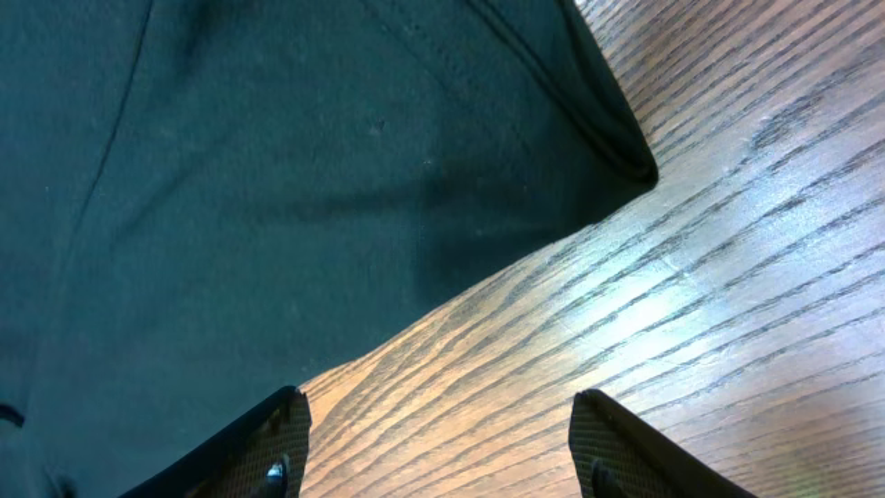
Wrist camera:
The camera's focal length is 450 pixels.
Operator: Determine the left-right offset of the black fabric located at column 286, row 161 from the fingertips. Write numbers in words.
Robot: left forty-nine millimetres
Operator: Please tell me how far I should go up or down in the tool frame to center on the black fabric located at column 286, row 161. Write numbers in words.
Robot: up thirty-seven millimetres
Operator: Approach-axis distance from fingertips to the black fabric located at column 286, row 161, please. Write numbers in words.
Robot: seventy millimetres
